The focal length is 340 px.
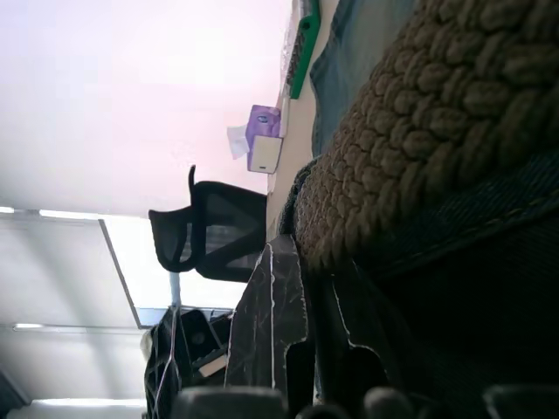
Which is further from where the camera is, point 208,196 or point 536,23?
point 208,196

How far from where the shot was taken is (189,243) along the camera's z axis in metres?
1.17

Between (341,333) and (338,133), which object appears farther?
(338,133)

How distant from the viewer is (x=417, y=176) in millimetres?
61

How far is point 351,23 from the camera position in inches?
12.94

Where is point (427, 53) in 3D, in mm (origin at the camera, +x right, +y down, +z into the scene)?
(28, -29, 65)

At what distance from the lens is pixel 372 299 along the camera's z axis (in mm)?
68

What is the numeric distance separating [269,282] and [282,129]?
0.64 metres

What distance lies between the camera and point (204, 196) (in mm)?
1049

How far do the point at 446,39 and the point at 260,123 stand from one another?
69.0 cm

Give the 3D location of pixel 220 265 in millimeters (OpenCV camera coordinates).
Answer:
(-215, 211, 1227)

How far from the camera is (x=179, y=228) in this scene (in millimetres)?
1117

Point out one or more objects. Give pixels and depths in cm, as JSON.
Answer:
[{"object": "braid", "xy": [437, 113], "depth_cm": 6.1}]

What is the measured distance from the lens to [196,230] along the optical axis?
1.14 metres

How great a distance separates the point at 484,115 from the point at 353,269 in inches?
1.48

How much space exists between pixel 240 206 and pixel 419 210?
0.99 m

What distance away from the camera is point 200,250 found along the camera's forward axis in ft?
3.94
